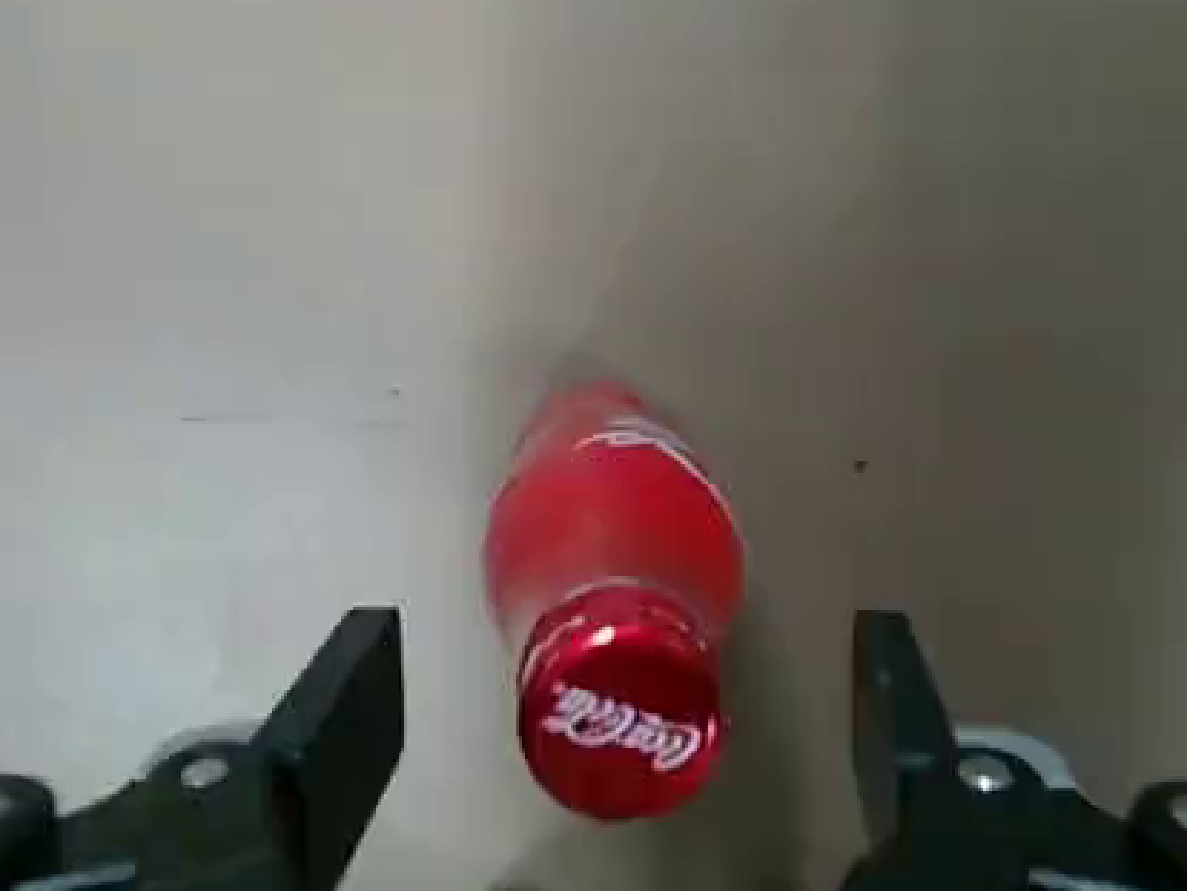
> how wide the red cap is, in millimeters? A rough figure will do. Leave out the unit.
26
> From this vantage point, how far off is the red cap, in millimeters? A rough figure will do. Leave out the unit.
145
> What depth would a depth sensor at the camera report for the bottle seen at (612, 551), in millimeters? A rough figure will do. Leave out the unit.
173
